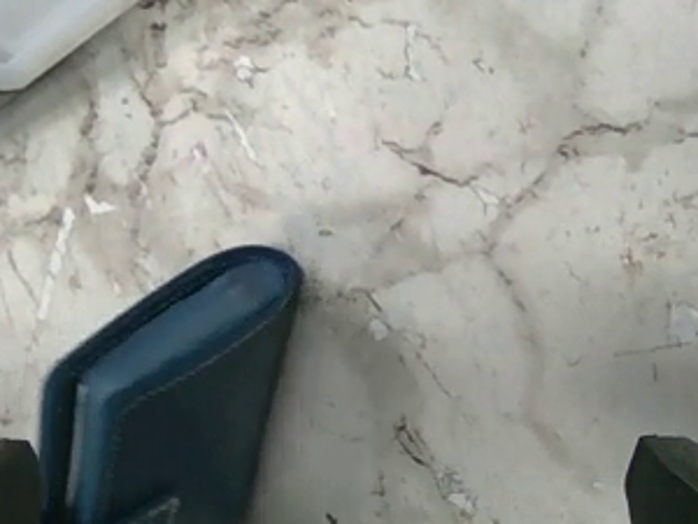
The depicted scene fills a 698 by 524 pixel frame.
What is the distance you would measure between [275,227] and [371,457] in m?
0.065

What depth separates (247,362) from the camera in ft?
0.816

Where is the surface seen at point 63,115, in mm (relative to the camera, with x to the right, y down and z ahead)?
(-92, -47, 334)

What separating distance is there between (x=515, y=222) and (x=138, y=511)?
11.3 centimetres

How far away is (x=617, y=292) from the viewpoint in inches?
7.47

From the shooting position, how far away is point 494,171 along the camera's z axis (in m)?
0.206

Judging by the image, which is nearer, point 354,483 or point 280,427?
point 354,483

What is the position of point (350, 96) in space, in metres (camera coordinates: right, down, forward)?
(0.000, -0.037, 0.232)

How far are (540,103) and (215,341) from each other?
0.300 feet

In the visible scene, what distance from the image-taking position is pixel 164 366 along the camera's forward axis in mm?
222

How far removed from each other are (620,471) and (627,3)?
90mm

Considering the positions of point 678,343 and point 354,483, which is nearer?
point 678,343

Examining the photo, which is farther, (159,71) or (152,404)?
(159,71)

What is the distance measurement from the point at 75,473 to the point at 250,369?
51 mm

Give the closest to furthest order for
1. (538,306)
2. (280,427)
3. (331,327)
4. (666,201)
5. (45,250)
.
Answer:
(666,201) → (538,306) → (331,327) → (280,427) → (45,250)

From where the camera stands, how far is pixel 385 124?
226mm

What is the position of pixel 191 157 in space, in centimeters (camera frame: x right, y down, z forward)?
(-4.4, -2.9, 28.6)

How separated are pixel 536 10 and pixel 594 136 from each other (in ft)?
0.085

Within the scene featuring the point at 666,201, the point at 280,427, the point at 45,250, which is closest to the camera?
the point at 666,201

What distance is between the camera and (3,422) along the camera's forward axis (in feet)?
1.469

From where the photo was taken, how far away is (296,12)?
0.238 meters

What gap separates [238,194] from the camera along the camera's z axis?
0.899 feet

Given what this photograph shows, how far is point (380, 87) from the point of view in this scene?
0.224 metres
